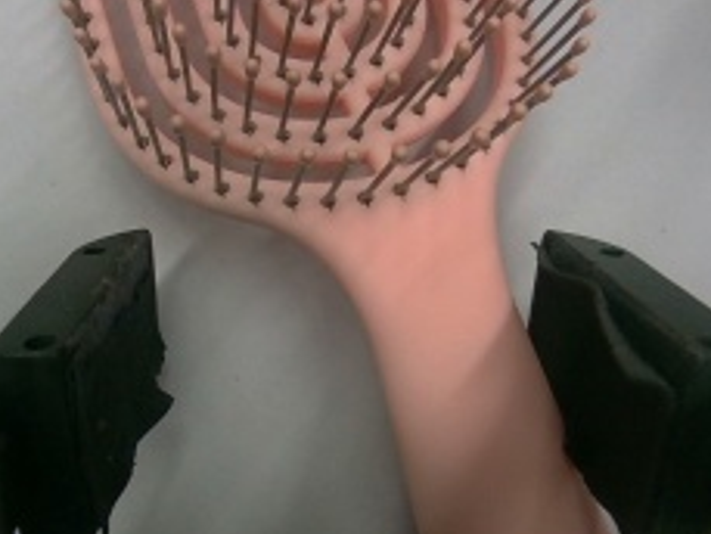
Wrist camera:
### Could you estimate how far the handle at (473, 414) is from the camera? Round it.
8 cm

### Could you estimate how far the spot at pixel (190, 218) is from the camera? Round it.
11 cm

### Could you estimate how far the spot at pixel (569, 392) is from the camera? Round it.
8 cm

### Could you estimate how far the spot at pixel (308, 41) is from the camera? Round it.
9 cm

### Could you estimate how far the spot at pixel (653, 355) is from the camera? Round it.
7 cm

